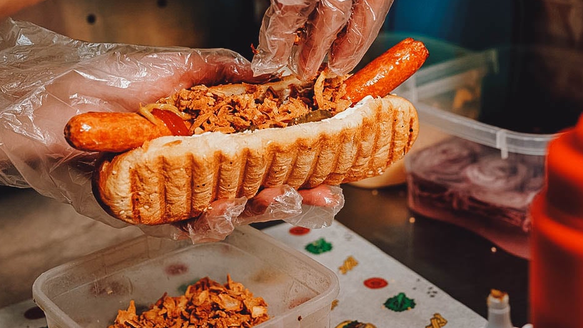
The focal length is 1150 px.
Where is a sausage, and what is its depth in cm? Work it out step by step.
Location: (172, 124)
Edges: (67, 139), (425, 59)
Size in pixels = sqrt((425 - 67)**2 + (139 - 59)**2) = 367 px
Actual size ~ 20.7 cm
Distance = focal length * actual size / size in pixels = 1150 * 20.7 / 367 = 64.9 cm
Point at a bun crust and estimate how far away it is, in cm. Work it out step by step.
Location: (254, 162)
Edges: (96, 193), (418, 126)
Size in pixels = sqrt((418 - 96)**2 + (193 - 126)**2) = 329 px
Actual size ~ 18.6 cm
Distance = focal length * actual size / size in pixels = 1150 * 18.6 / 329 = 65.0 cm
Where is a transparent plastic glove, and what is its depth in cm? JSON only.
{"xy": [59, 90], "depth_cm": 72.2}
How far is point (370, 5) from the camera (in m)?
0.67
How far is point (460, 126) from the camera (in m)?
0.88
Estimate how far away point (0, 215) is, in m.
0.94
